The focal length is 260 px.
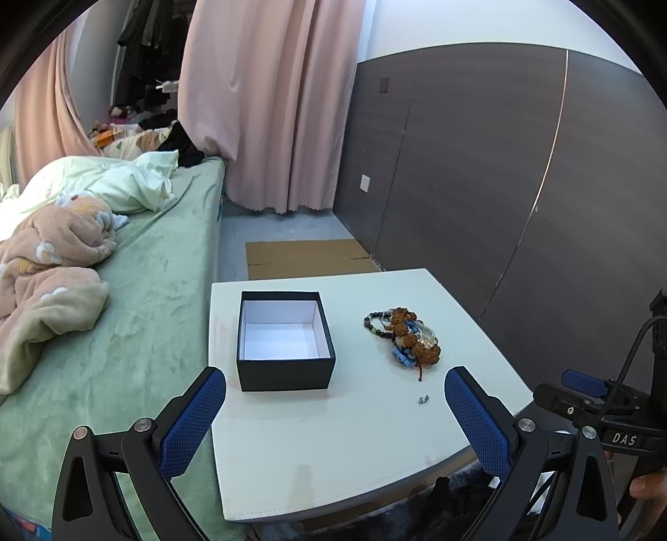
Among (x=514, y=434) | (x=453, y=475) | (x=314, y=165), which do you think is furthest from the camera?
(x=314, y=165)

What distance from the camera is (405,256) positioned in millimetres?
1199

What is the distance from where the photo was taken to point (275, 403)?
0.26m

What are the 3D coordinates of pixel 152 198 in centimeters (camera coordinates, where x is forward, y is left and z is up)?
(60.7, 52.0, 21.9)

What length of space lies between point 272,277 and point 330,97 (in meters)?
1.20

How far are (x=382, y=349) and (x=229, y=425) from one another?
230 mm

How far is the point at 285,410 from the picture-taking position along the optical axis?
0.849 feet

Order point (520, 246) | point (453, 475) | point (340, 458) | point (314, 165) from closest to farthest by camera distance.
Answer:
1. point (340, 458)
2. point (453, 475)
3. point (520, 246)
4. point (314, 165)

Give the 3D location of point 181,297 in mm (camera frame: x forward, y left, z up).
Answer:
(384, 253, -41)

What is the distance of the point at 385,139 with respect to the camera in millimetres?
1265

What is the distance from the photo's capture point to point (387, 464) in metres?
0.21

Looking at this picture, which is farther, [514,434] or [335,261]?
[335,261]

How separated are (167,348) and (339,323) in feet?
0.84

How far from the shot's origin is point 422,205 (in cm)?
105.8

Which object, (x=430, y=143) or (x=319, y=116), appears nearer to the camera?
(x=430, y=143)

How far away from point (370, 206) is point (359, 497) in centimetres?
143.1

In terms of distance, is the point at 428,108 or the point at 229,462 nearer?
the point at 229,462

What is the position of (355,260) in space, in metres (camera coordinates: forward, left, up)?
(1.456, -0.119, 0.053)

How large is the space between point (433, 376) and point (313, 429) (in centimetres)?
18.3

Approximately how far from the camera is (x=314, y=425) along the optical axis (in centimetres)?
24.8

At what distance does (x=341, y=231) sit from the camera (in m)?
1.75

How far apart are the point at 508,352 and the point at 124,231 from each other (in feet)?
3.86

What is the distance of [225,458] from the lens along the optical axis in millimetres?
194
